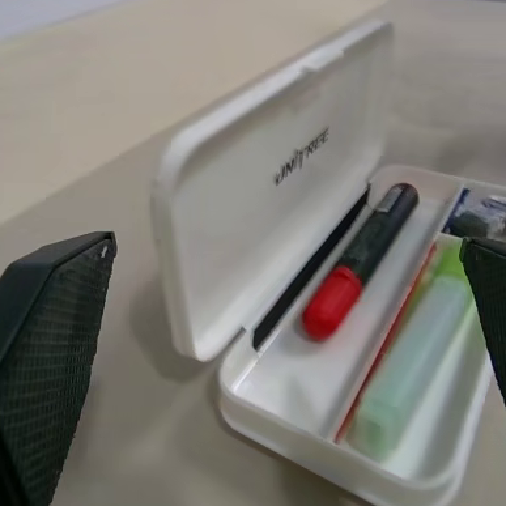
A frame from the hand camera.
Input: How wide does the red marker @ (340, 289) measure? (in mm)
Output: approximately 16mm
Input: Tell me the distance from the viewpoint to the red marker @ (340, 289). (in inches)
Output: approximately 9in
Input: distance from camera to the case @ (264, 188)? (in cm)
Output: approximately 21cm
